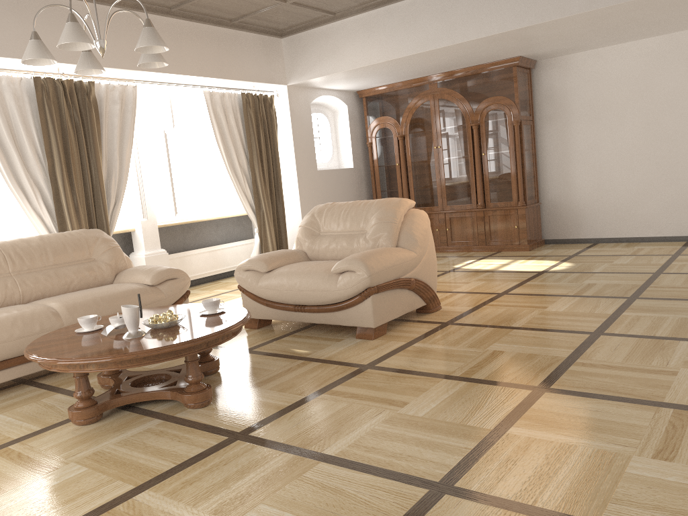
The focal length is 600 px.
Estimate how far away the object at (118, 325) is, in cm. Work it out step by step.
Opposite edges: (101, 334), (144, 331)
Real size ≈ 22.7 cm
Size in pixels = √((144 - 101)² + (334 - 331)²) = 43 px
Depth = focal length · real size / size in pixels = 600 · 22.7 / 43 = 316.7 cm
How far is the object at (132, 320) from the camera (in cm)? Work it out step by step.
Opposite edges: (132, 304), (135, 338)
Real size ≈ 17.0 cm
Size in pixels = √((135 - 132)² + (338 - 304)²) = 34 px
Depth = focal length · real size / size in pixels = 600 · 17.0 / 34 = 300.0 cm
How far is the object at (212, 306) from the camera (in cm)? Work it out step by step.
Opposite edges: (201, 301), (220, 301)
Real size ≈ 10.6 cm
Size in pixels = 220 - 201 = 19 px
Depth = focal length · real size / size in pixels = 600 · 10.6 / 19 = 334.7 cm
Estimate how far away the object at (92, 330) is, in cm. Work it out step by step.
Opposite edges: (74, 331), (103, 326)
Real size ≈ 16.3 cm
Size in pixels = √((103 - 74)² + (331 - 326)²) = 29 px
Depth = focal length · real size / size in pixels = 600 · 16.3 / 29 = 337.2 cm
